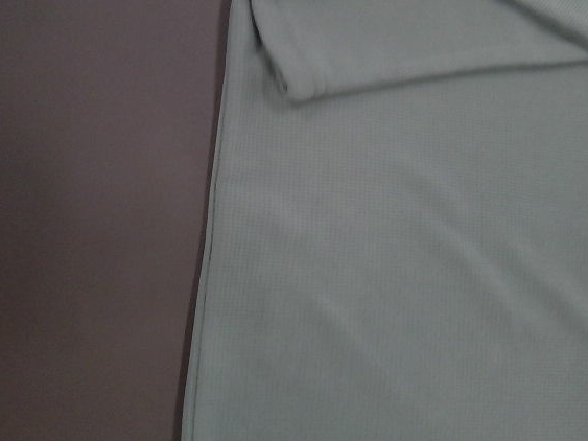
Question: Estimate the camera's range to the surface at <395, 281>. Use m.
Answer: 0.252 meters

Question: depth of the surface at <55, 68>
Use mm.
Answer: 230 millimeters

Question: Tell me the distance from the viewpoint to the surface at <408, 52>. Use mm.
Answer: 263 millimeters

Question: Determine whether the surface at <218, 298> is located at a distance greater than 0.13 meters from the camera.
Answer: yes

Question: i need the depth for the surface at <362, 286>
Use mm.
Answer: 248 millimeters

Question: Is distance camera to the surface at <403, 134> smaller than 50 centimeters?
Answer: yes

